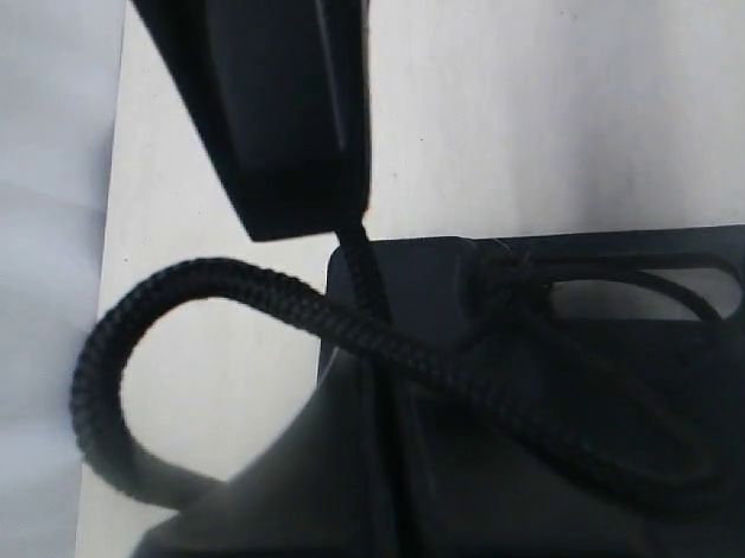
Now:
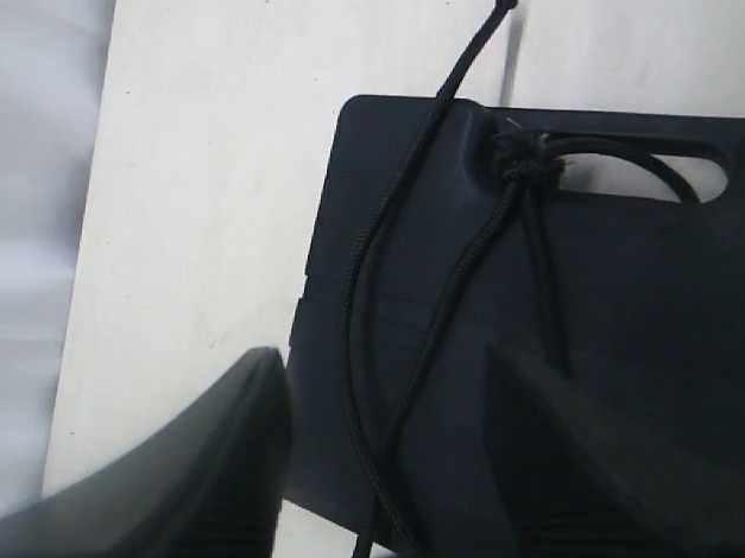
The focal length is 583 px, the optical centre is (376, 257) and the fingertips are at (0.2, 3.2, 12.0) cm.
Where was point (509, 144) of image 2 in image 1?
[497, 276]
